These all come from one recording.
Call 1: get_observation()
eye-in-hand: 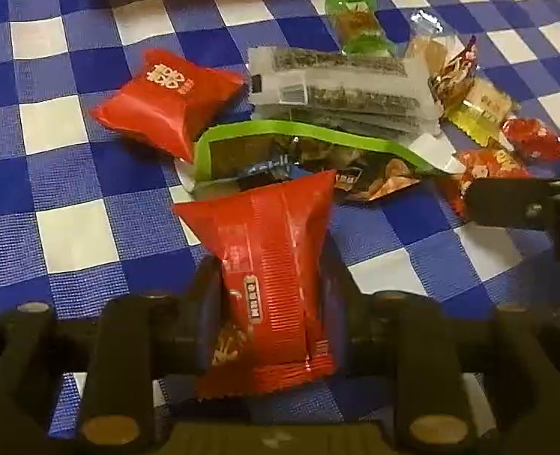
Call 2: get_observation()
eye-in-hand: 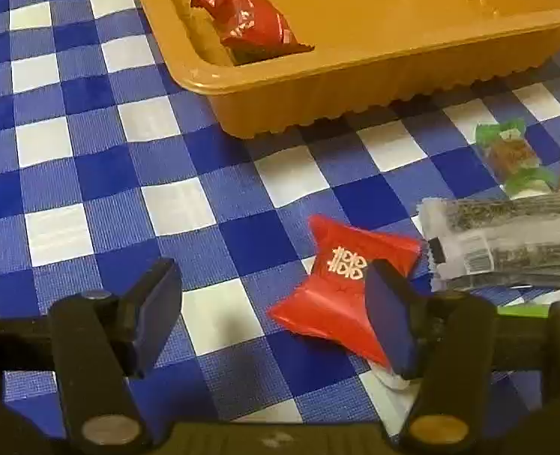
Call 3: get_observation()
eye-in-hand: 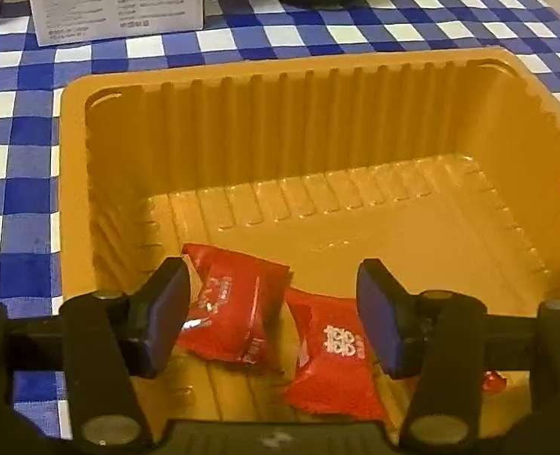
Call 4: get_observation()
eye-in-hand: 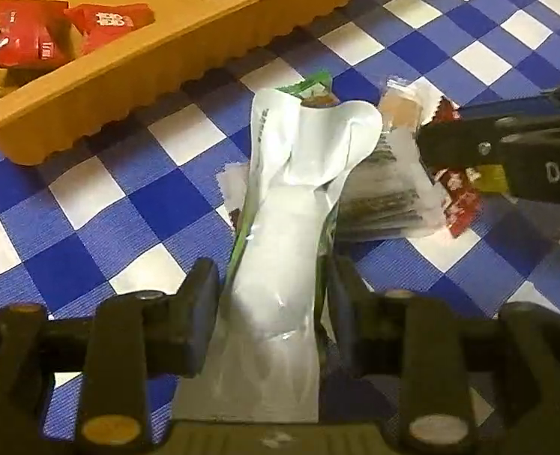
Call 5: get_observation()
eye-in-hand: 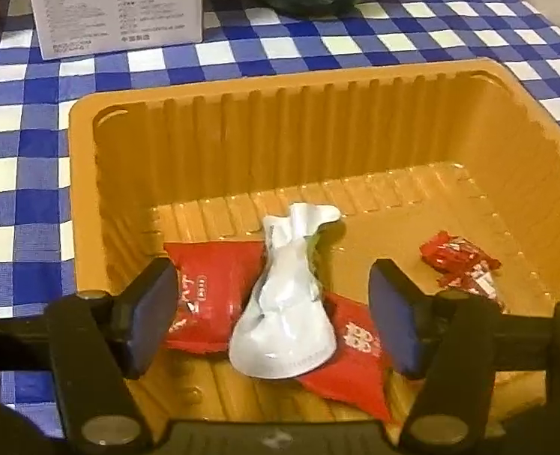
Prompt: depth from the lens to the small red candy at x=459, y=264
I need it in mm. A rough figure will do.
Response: 295

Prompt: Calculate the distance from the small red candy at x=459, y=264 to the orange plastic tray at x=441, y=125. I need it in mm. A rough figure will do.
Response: 102

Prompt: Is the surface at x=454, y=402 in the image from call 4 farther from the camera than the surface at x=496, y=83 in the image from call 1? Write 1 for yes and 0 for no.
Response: 0

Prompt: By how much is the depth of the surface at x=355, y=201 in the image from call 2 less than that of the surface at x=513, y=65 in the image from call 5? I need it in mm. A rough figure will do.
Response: 215

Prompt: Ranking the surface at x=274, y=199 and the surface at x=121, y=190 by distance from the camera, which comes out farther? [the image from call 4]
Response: surface at x=121, y=190

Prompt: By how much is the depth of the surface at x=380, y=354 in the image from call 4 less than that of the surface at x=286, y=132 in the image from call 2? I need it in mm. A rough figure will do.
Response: 175

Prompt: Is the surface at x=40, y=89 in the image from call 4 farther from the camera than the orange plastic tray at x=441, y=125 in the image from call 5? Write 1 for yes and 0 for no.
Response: 0

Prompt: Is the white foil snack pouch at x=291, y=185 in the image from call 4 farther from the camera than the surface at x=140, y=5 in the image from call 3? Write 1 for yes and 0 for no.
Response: 0

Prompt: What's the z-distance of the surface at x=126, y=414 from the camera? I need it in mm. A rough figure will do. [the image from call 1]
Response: 69

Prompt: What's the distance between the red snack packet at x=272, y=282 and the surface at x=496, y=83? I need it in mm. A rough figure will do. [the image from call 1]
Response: 218

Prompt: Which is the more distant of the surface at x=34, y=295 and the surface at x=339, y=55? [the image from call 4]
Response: surface at x=339, y=55

